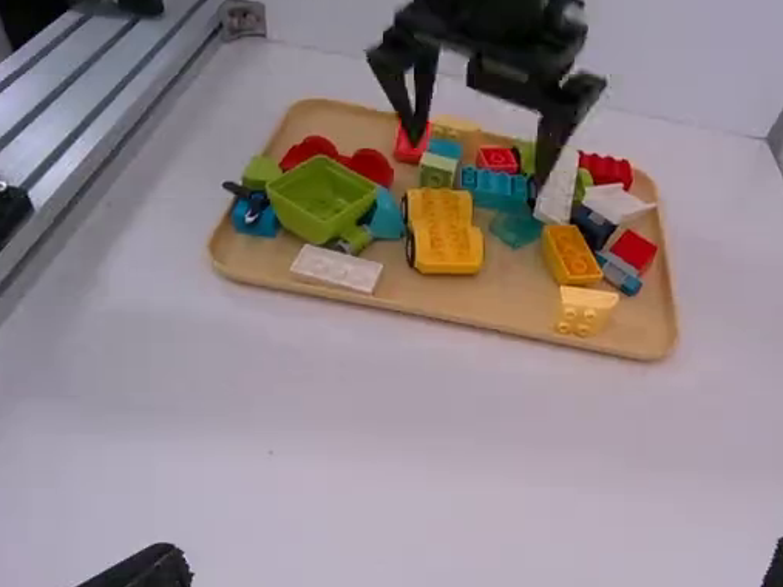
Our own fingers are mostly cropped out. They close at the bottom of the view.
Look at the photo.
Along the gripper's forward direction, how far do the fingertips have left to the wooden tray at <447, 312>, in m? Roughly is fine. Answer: 0.36 metres
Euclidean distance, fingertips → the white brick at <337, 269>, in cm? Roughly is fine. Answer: 40 centimetres
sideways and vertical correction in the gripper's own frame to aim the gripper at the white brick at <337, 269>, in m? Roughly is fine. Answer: Left 0.11 metres, down 0.07 metres
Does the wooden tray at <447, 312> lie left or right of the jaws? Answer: Left
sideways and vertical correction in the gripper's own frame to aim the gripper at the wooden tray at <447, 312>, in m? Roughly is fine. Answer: Left 0.03 metres, down 0.10 metres
